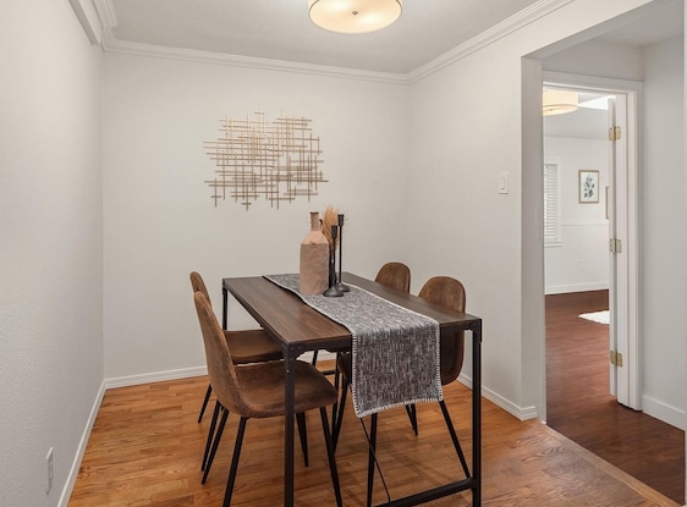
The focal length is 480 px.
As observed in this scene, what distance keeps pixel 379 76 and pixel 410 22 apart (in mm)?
1084

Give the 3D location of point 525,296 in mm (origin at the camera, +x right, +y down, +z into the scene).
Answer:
(1091, 257, 2832)

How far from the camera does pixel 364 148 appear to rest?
399 centimetres

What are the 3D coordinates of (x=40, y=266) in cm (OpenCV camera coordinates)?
(-108, 5, 175)

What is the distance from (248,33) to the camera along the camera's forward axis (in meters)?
3.09

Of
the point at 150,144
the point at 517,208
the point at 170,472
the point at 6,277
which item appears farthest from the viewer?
the point at 150,144

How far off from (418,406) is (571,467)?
987 millimetres

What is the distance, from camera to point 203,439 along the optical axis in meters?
2.61

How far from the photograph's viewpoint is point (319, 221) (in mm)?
2410

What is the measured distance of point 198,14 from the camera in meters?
2.79

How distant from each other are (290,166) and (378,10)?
1.80m

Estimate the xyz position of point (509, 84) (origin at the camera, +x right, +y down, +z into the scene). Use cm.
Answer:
(101, -103, 288)

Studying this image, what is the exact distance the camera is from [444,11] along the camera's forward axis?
2705 millimetres

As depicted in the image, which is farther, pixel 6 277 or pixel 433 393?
pixel 433 393

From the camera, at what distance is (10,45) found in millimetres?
1444

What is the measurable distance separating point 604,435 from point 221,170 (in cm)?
310

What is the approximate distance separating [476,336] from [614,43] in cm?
239

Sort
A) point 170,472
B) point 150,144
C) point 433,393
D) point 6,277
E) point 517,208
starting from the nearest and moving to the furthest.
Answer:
point 6,277, point 433,393, point 170,472, point 517,208, point 150,144

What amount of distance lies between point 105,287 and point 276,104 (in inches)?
71.4

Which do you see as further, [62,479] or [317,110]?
[317,110]

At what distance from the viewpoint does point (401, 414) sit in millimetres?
2919

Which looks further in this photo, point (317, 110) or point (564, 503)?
point (317, 110)

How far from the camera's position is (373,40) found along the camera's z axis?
3.20 metres
